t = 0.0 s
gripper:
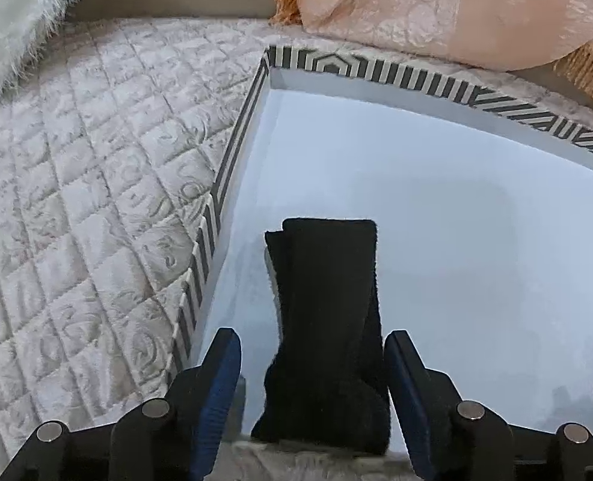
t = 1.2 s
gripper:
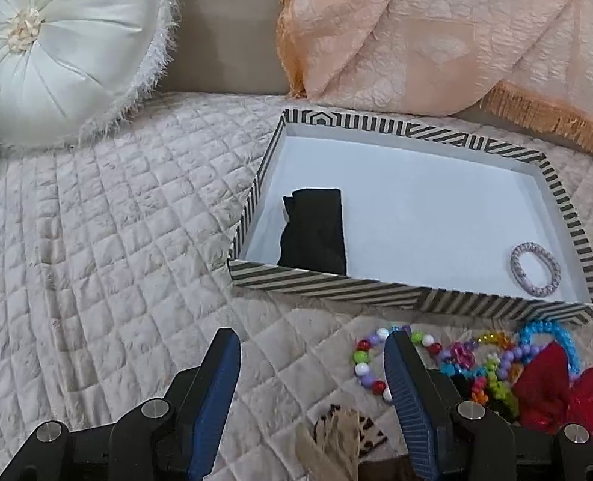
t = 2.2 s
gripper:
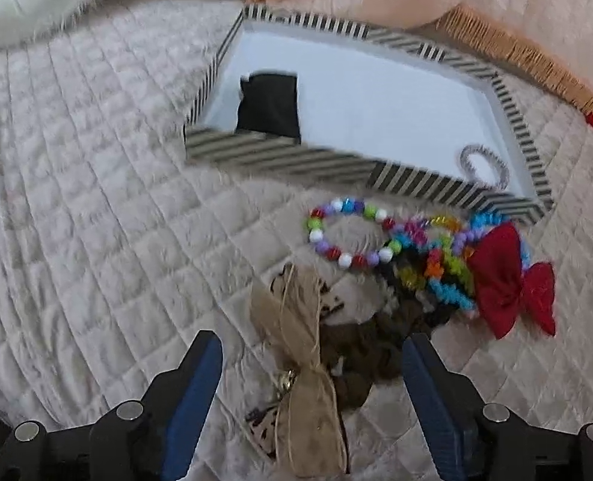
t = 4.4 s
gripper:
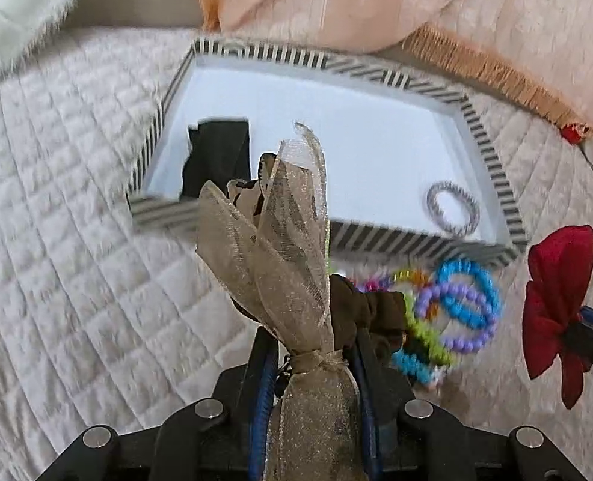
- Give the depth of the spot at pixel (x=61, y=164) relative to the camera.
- 28.1 centimetres
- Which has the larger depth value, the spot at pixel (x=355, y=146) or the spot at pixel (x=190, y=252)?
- The spot at pixel (x=355, y=146)
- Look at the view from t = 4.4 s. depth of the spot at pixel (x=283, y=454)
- 8.5 centimetres
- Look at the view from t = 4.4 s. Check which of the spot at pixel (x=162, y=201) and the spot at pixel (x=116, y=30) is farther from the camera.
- The spot at pixel (x=116, y=30)
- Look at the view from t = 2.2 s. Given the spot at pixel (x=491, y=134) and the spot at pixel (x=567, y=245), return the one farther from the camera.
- The spot at pixel (x=491, y=134)
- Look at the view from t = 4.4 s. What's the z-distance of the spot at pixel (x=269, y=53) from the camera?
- 37.0 centimetres
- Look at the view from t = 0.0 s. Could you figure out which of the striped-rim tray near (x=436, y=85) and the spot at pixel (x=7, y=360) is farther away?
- The striped-rim tray near (x=436, y=85)
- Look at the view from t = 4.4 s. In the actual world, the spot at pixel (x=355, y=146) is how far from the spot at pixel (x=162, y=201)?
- 19.5 centimetres
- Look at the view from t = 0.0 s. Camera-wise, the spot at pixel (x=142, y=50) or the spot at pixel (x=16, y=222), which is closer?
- The spot at pixel (x=16, y=222)
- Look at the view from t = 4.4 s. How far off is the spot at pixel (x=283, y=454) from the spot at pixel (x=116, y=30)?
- 57.0 centimetres
